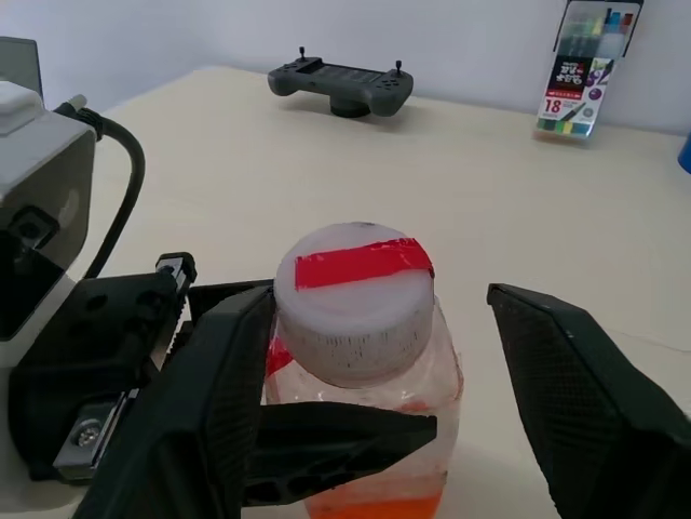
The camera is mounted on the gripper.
Q1. Distance from the bottle @ (363, 323) to the spot at pixel (151, 305) (cm)?
A1. 7.0

Q2. Camera distance of the bottle @ (363, 323) (cm)?
A2. 9.1

Q3. distance from camera to the spot at pixel (24, 162) (cm)?
A3. 9.0

Q4. Roughly how far is the spot at pixel (24, 162) from the spot at pixel (584, 397) in the actual scene (cm)?
A4. 11.5

Q5. Along the viewing direction, how far away is the spot at pixel (584, 397) (cm)?
A5. 6.5

Q6. Camera distance of the spot at pixel (151, 305) (cm)?
A6. 12.6

